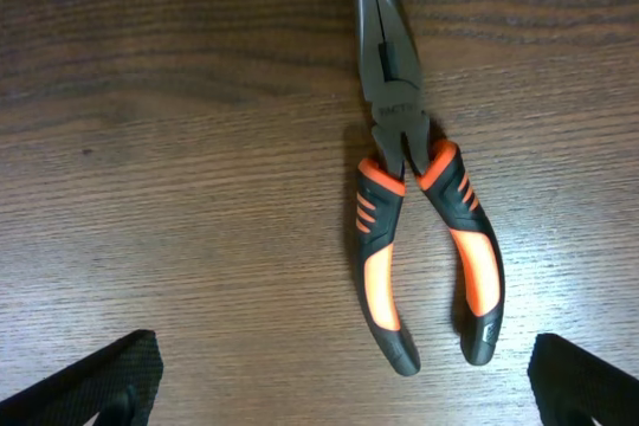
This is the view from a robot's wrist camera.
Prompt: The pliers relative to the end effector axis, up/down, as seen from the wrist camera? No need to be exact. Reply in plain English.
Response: In the eye-in-hand camera, the up/down gap between the gripper's aim and the pliers is 6cm up.

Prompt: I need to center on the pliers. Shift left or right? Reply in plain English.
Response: With the gripper as reference, the pliers sits to the right.

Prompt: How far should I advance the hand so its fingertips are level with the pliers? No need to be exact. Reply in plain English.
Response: Only counting the approach direction, the pliers is forward of the fingertip plane by 5cm.

